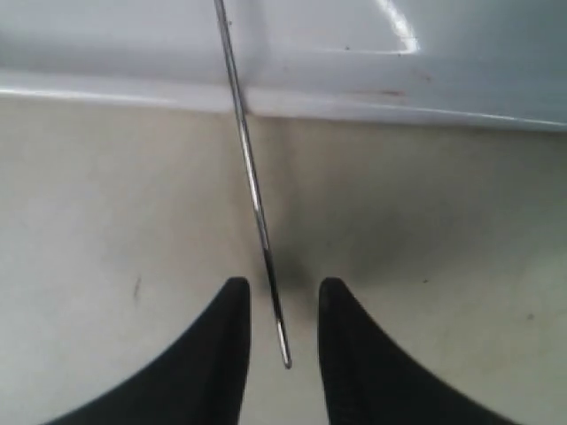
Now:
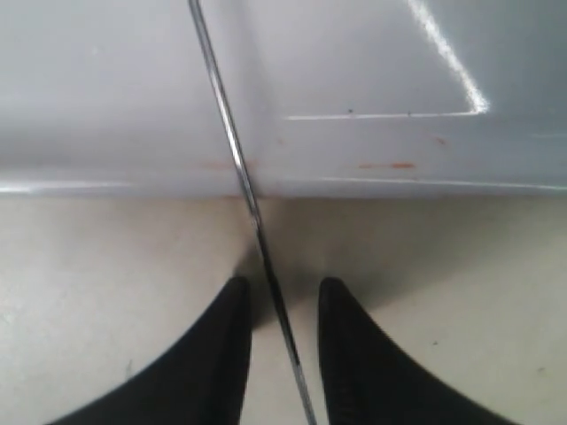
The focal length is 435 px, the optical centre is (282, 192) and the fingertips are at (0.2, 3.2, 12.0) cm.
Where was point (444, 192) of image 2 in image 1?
[429, 118]
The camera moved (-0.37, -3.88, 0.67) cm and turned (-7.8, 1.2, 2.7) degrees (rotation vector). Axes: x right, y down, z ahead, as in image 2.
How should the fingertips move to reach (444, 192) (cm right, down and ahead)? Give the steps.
Same point in image 1: (429, 118)
Lens distortion: small
Corrected for the turn = (429, 118) rotated by (7.8, -1.2, -2.7) degrees = (419, 49)
Shift in y = 49 - 192 = -143 px
Pixels from centre = 49 - 192 = -143 px
Depth = (focal length * move down - pixels from centre * move ahead) / shift = (435 * (-3.88) - (-143) * 0.67) / (-143) = (-1687.8 - (-95.81)) / (-143) = -1591.99 / (-143) = 11.1 cm
Right of the camera = (x - centre x) * depth / focal length = (444 - 282) * 11.1 / 435 = 4.1 cm
Down from the camera = (y - centre y) * depth / focal length = (192 - 192) * 11.1 / 435 = 0.0 cm
From the fingertips = (right, down, depth) - fingertips = (4.1, 0.0, 11.1) - (0.2, 3.2, 12.0) = (3.9, -3.2, -0.9) cm
If I closed now, would that point be between the fingertips? no
